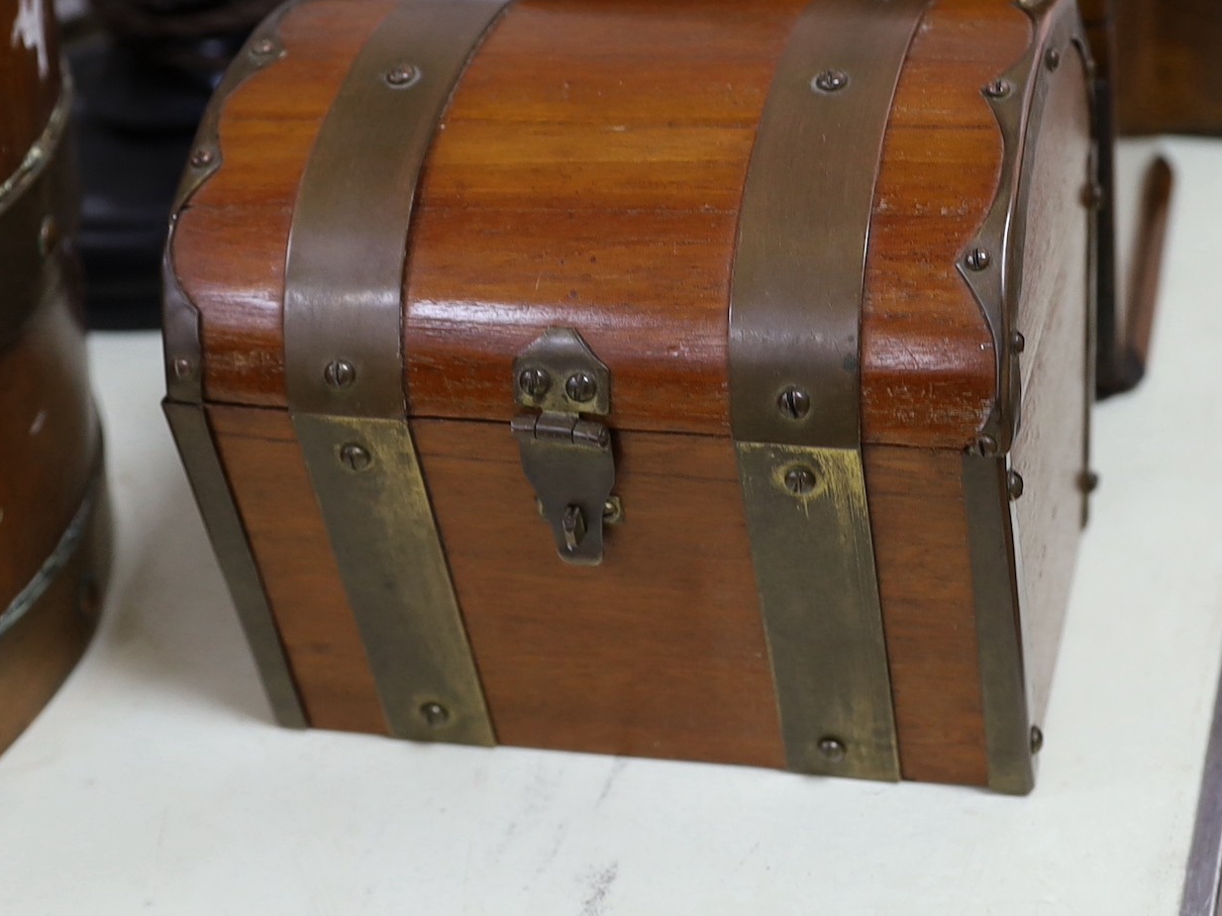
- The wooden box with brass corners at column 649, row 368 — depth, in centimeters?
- about 63.2 cm
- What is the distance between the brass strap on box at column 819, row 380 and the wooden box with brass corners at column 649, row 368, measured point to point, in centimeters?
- about 3.8 cm
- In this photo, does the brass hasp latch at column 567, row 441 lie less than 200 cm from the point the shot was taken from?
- yes
